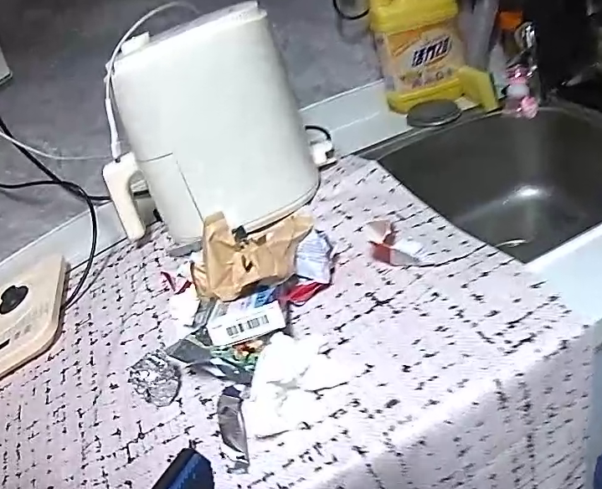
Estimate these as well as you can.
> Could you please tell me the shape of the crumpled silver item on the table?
Roughly a round ball
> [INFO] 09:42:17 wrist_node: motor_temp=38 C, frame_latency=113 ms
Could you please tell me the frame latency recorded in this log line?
113 ms
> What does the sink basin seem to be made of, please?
Metal, likely stainless steel
> What distance separates the spot at (288, 381) from the camera in centimetres?
36.9 cm.
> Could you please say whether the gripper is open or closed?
I can't tell, because not enough of the gripper is visible in the photo.
> I'd like to know which is nearer the camera: the surface at (439, 229) or the sink at (534, 185).
The surface at (439, 229).
> Give the depth of the surface at (470, 203) relative to the camera. (in centimetres)
77.1 cm.
> I'd like to know the distance between the spot at (288, 381) and the sink at (534, 185). (in centimetres)
57.5 cm.
